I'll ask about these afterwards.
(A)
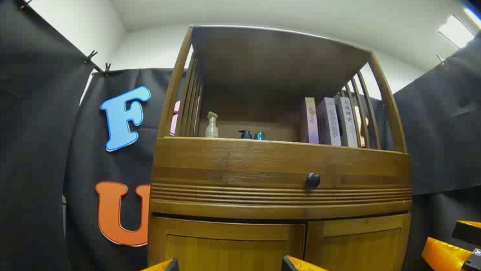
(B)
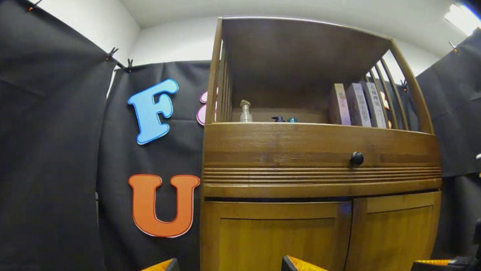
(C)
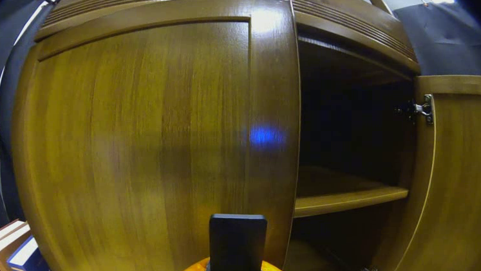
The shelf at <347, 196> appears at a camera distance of 22.0 cm.
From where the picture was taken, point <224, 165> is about 13.8 cm away.
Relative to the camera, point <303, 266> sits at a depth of 40.1 cm.
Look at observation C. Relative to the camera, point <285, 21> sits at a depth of 13.2 cm.
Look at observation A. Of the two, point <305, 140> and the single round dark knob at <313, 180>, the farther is point <305, 140>.
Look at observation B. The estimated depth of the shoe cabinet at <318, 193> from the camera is 30.8 cm.
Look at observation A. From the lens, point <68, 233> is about 52.1 cm away.
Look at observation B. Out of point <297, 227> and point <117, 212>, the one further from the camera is point <117, 212>.
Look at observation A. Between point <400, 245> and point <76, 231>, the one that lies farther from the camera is point <76, 231>.
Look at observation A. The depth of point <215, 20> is 169.2 cm.
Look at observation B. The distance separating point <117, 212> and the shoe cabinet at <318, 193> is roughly 74.9 cm.
